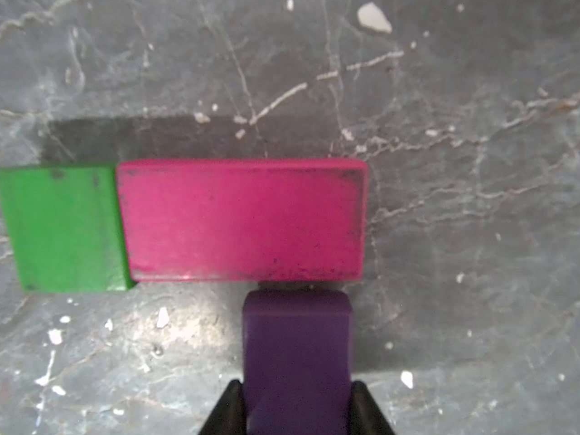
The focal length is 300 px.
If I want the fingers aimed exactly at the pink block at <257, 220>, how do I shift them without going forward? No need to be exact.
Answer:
1 cm to the left; 5 cm up
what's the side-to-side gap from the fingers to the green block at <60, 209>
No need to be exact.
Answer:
6 cm to the left
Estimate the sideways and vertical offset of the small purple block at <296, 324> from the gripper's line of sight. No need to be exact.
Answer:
0 cm to the left; 3 cm up
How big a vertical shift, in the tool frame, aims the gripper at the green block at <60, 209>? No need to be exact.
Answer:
6 cm up
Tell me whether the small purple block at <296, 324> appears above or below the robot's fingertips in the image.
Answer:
above
